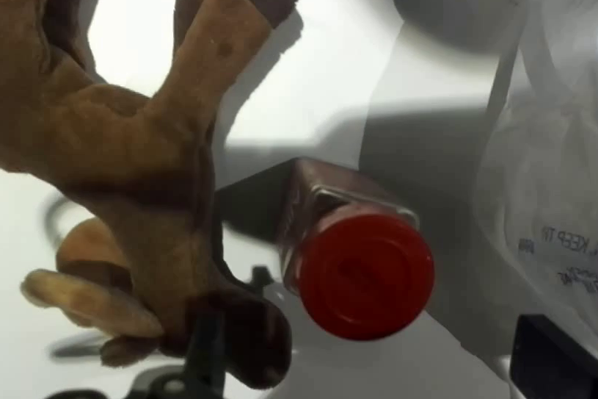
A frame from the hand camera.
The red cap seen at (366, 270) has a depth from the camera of 17 cm.
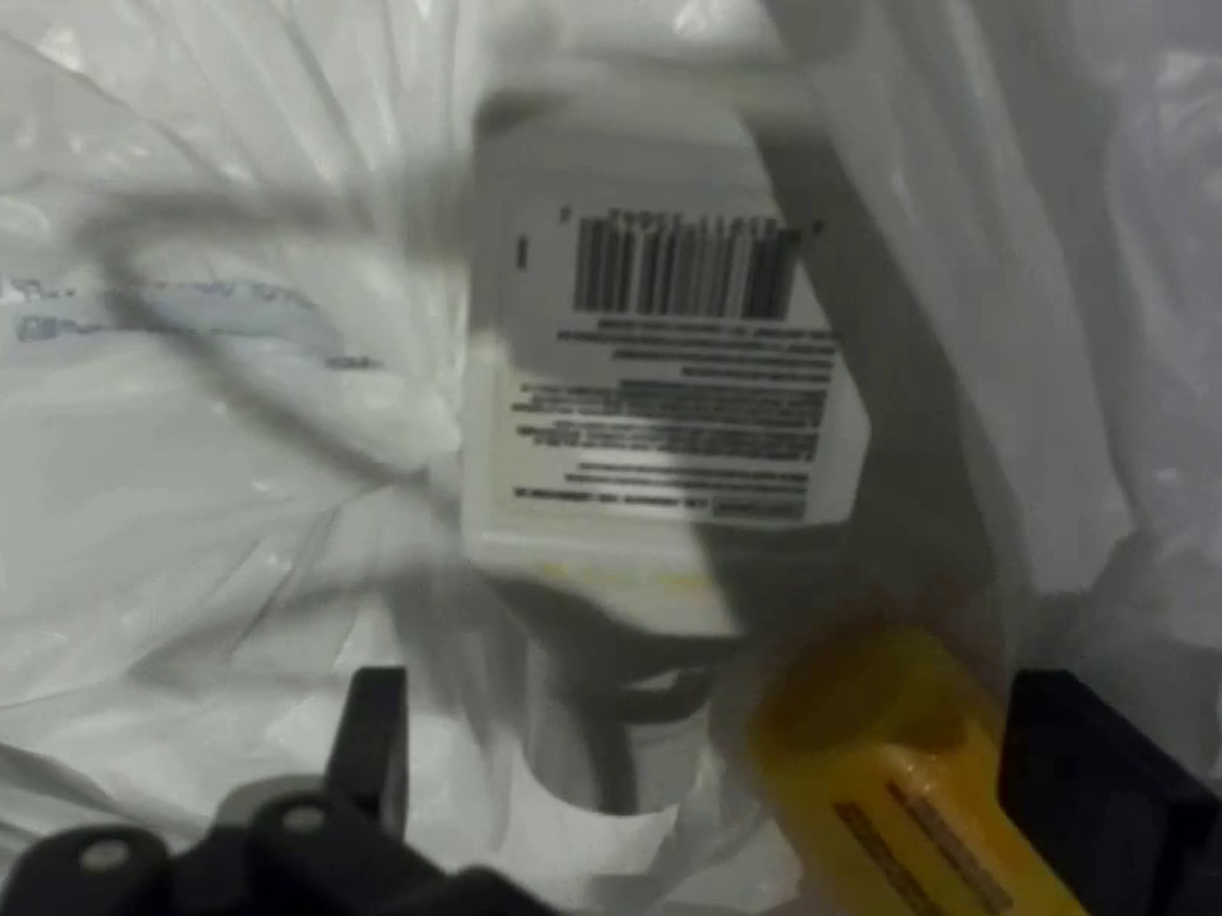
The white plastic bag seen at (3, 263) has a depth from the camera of 17 cm.
